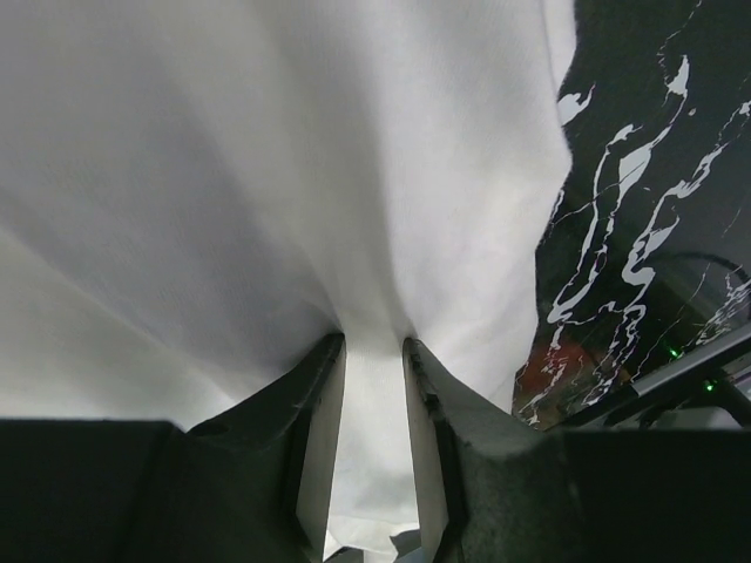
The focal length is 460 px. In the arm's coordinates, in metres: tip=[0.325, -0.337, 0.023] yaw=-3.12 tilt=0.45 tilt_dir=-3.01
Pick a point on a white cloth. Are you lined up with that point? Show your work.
White cloth: pixel (238, 178)
Spot straight below the gripper: (371, 345)
Gap right in the picture ≈ -0.029 m
Gap up in the picture ≈ 0.068 m
Picture right, in the arm's axes = (cos(yaw), sin(yaw)) = (cos(-3.12), sin(-3.12)) = (-1.000, -0.022)
Picture up, in the arm's axes = (-sin(yaw), cos(yaw)) = (0.022, -1.000)
Move = gap right × picture right + gap up × picture up = -0.029 × (-1.000, -0.022) + 0.068 × (0.022, -1.000) = (0.030, -0.067) m
Goal = tip + move = (0.325, -0.337) + (0.030, -0.067) = (0.355, -0.404) m
Distance to move = √(0.030² + (-0.067)²) = 0.073 m
Lined up (within 0.02 m)? 0.073 ≥ 0.02, so no
